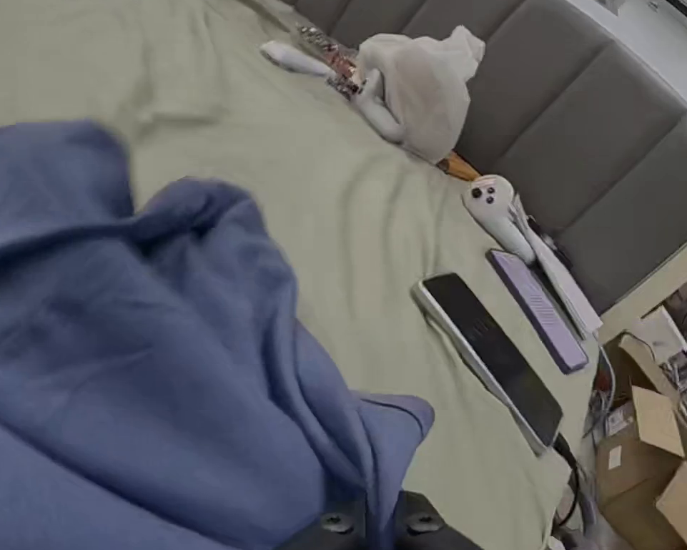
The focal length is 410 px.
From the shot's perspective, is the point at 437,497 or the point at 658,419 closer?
the point at 437,497

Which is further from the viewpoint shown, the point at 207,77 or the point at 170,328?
the point at 207,77

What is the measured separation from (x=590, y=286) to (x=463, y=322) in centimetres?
43.2

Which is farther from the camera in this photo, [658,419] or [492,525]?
[658,419]

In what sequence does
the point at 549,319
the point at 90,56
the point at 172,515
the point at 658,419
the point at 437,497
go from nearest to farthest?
the point at 172,515, the point at 437,497, the point at 90,56, the point at 549,319, the point at 658,419

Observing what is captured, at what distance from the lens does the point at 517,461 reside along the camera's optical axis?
0.692 feet

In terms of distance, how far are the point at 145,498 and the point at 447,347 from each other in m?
0.202

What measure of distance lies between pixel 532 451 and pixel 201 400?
0.710 feet

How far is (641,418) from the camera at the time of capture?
3.398 ft

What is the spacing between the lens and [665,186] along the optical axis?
478 mm

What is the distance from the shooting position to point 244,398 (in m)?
0.116

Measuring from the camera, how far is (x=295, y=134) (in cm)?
34.7

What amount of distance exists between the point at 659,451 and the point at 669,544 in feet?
1.323

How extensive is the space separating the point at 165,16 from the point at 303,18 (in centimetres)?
50.9

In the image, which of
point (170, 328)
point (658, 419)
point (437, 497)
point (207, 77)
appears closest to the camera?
point (170, 328)

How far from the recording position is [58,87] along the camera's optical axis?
209mm

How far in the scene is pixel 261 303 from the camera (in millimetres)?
151

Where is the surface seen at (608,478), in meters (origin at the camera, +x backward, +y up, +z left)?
(-1.112, -0.717, -0.943)

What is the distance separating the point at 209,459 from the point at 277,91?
0.389m

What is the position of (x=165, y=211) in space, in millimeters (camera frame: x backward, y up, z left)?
(-150, 26, 70)

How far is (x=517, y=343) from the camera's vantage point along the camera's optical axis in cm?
32.2

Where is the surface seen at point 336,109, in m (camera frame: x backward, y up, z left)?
(-0.474, 0.204, 0.011)

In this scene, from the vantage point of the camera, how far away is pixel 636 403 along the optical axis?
1.103 metres
